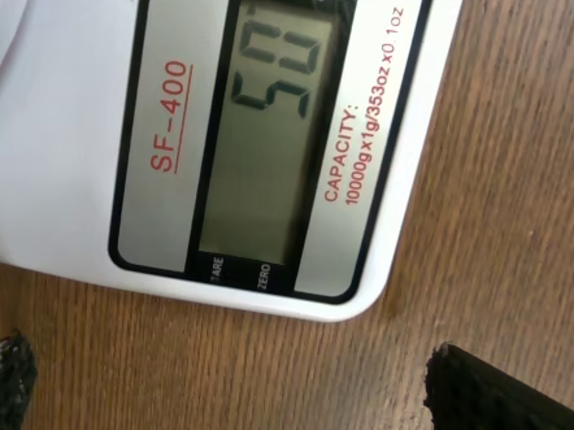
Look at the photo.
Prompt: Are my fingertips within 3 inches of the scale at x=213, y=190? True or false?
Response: True

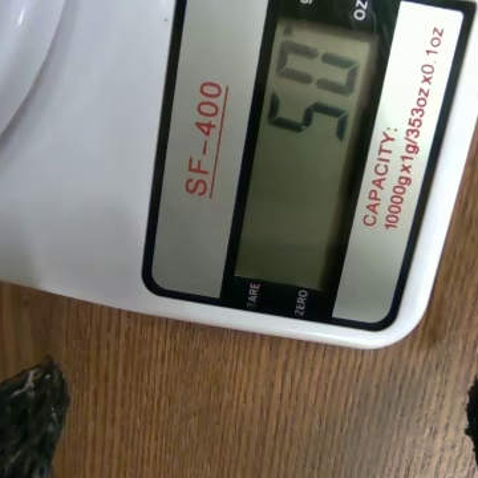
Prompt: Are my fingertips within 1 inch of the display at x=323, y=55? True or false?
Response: False

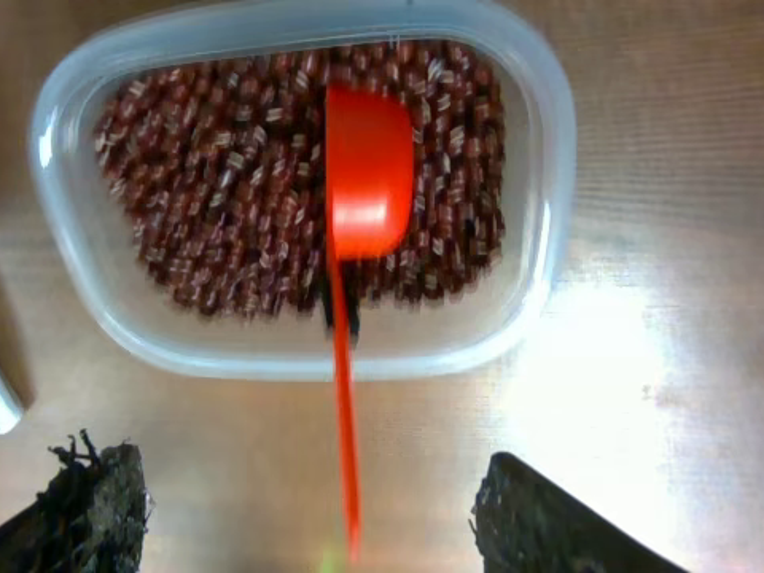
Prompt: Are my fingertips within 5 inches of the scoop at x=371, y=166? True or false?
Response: True

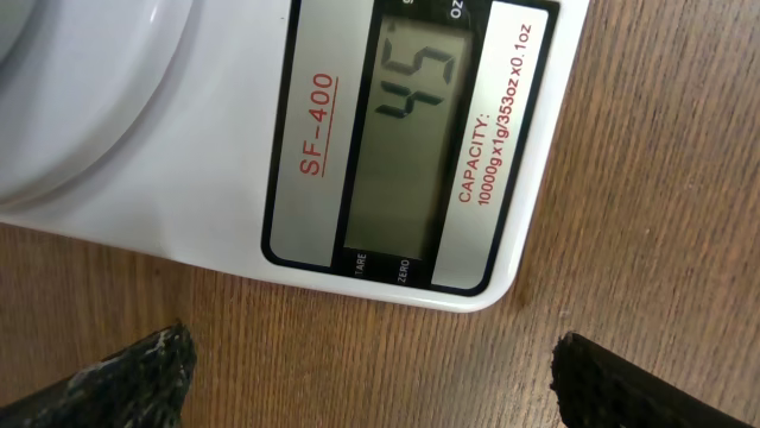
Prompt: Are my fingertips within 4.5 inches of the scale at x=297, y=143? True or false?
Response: True

